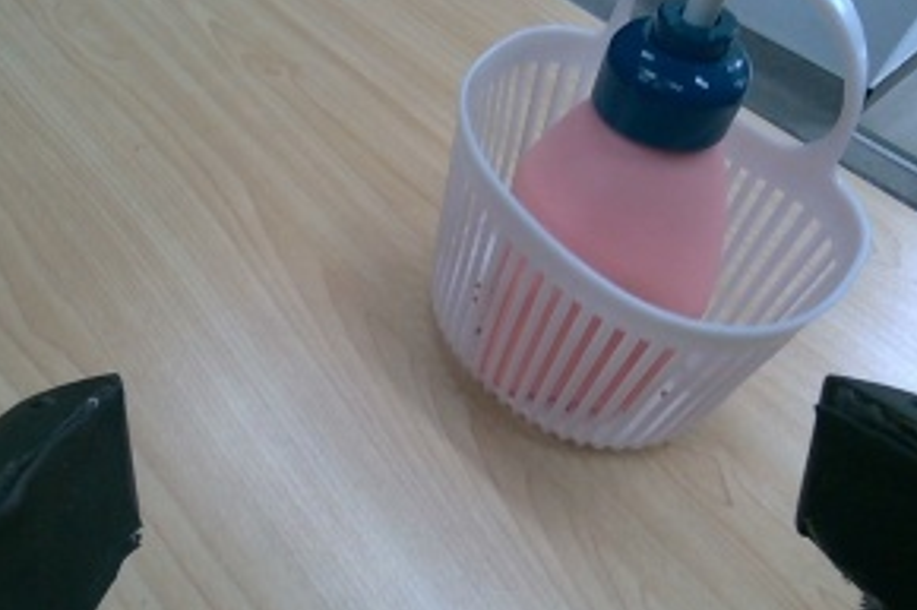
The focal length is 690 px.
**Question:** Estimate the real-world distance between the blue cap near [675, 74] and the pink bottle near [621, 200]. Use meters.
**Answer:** 0.034 m.

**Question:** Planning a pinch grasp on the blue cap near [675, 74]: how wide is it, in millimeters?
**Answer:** 36 mm.

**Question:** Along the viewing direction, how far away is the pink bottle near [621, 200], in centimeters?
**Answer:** 18.8 cm.

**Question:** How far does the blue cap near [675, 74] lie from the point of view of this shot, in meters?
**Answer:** 0.170 m.

